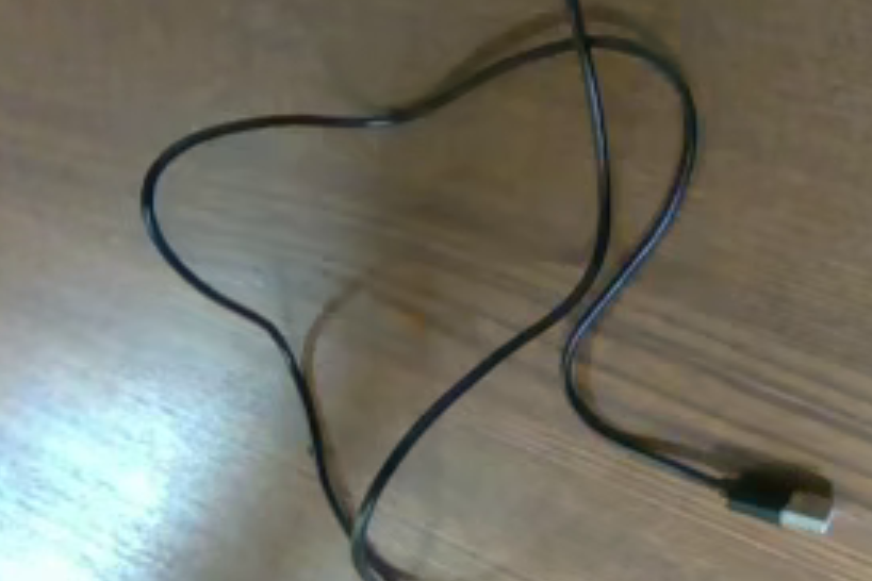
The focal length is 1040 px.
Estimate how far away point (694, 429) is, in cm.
31.4
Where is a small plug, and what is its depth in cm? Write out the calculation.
Position in the image: (777, 496)
Opposite edges: (726, 482), (832, 509)
Apparent span = √((832 − 726)² + (509 − 482)²) = 109 px
Physical span ≈ 3.1 cm
Depth = focal length × physical span ÷ apparent span = 1040 × 3.1 ÷ 109 = 29.6 cm
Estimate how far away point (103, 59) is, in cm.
39.7
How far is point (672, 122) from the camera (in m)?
0.305
